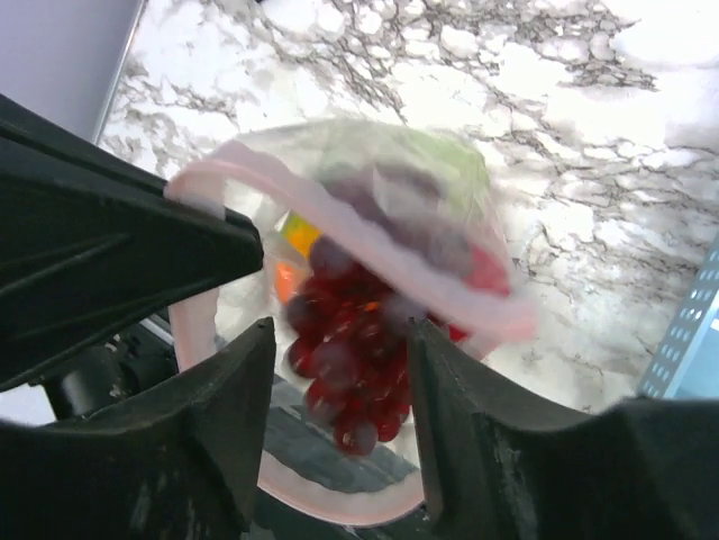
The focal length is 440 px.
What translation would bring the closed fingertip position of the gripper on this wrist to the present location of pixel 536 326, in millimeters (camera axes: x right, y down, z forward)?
(153, 26, 224)

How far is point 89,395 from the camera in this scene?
37.9 centimetres

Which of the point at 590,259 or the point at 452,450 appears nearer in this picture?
the point at 452,450

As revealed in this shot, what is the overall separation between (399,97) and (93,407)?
39.2cm

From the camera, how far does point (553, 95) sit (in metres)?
0.37

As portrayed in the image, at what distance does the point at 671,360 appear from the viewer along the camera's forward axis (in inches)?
11.36

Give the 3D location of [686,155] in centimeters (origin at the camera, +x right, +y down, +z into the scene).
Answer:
(24.9, -9.0, 33.4)

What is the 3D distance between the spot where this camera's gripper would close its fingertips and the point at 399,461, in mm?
314

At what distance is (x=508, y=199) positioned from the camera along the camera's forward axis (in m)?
0.38

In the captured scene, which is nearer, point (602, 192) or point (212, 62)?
point (602, 192)

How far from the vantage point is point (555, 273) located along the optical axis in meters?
0.37

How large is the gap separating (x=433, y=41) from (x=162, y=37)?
1.085 ft

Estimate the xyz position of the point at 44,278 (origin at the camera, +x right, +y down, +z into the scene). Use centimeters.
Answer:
(-7.6, 0.1, 10.4)

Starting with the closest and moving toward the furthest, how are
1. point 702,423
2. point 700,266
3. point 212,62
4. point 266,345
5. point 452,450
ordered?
point 702,423, point 452,450, point 266,345, point 700,266, point 212,62

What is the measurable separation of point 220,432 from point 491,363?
12.85 inches

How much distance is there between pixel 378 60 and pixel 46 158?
15.05 inches

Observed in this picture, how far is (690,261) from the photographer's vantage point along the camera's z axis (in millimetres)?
334

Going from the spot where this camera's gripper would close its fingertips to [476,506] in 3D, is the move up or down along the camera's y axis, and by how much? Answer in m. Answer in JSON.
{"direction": "down", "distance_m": 0.021}

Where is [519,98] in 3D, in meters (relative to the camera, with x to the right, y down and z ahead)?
(0.135, -0.150, 0.377)

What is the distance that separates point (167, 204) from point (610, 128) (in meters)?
0.36

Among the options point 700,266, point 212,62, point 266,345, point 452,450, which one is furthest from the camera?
point 212,62

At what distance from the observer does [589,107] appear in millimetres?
358

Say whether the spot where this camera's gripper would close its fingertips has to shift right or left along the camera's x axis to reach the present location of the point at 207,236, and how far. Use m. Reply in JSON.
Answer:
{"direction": "left", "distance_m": 0.036}

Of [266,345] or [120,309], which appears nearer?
[120,309]

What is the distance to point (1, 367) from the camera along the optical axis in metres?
0.11

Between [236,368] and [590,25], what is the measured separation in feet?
1.32

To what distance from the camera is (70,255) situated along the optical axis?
10.4cm
